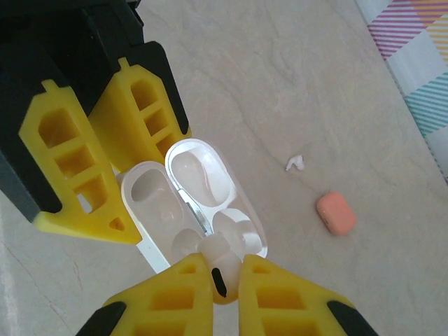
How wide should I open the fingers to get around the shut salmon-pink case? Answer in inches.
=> Approx. 1.7 inches
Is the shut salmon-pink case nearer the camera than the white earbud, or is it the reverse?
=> The white earbud
